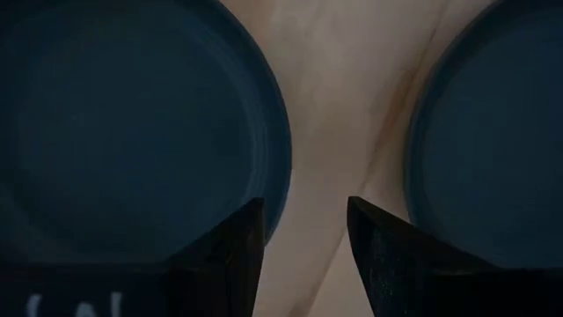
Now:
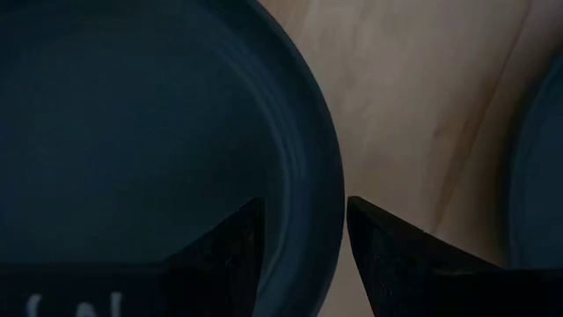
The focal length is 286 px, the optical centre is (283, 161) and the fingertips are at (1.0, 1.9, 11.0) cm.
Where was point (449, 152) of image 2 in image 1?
[379, 126]
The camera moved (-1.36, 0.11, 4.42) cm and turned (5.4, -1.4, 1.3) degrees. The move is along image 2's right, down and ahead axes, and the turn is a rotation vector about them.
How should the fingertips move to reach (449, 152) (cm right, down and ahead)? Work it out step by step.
In image 1: (379, 126)
Lens distortion: small
Without the rotation = (379, 126) rotated by (-5.4, 1.4, -1.3) degrees = (386, 151)
Shift in x = 386 − 449 = -63 px
Pixels from centre = 386 − 283 = 103 px
Depth = (focal length × move right − pixels from centre × move ahead) ÷ shift = (286 × (-1.36) − 103 × 4.42) ÷ (-63) = (-388.96 − 455.26) ÷ (-63) = -844.22 ÷ (-63) = 13.4 cm
Right of the camera = (x − centre x) × depth ÷ focal length = (449 − 283) × 13.4 ÷ 286 = 7.8 cm
Down from the camera = (y − centre y) × depth ÷ focal length = (152 − 161) × 13.4 ÷ 286 = -0.4 cm
From the fingertips = (right, down, depth) − fingertips = (7.8, -0.4, 13.4) − (1.0, 1.9, 11.0) = (6.8, -2.3, 2.4) cm
If I closed now, would that point be between the fingertips? no
